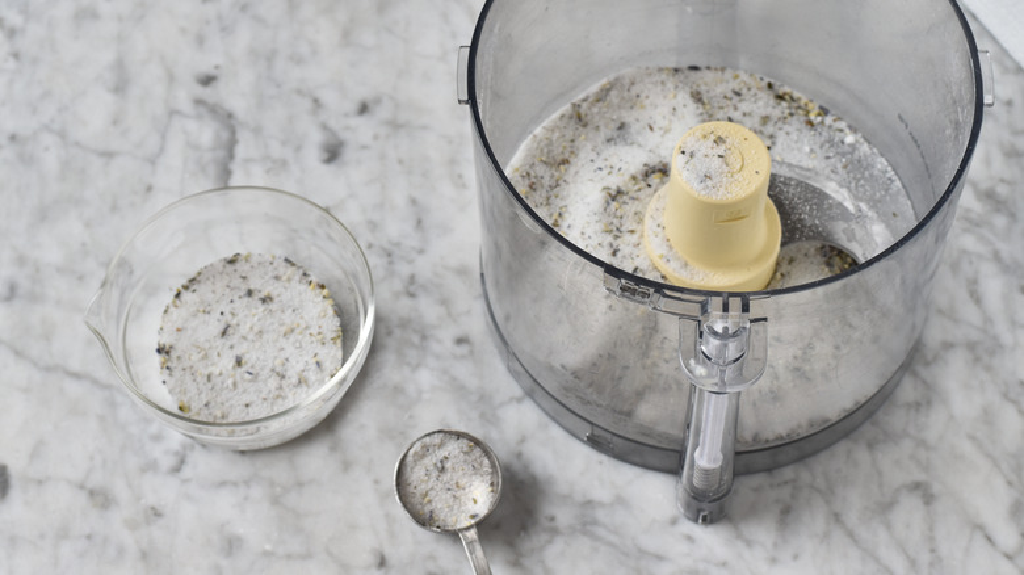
the bowl rim seen at (x=264, y=419) grasp width: 105 mm
the bowl rim seen at (x=264, y=419) depth: 839 mm
